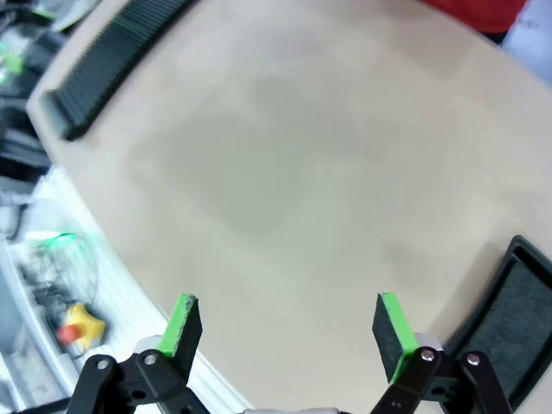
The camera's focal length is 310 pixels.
pixel (513,65) distance from lens	31 centimeters
Distance (pixel (261,312), pixel (541,119))	44 centimeters
viewer distance to pixel (541,119)	29 centimeters
distance between pixel (152,227) and pixel (418,134)	37 centimeters
depth reading for pixel (455,141)	32 centimeters
depth of pixel (152,227)	42 centimeters
sensor-to-pixel (261,312) distance	36 centimeters
depth to pixel (299,267)	35 centimeters
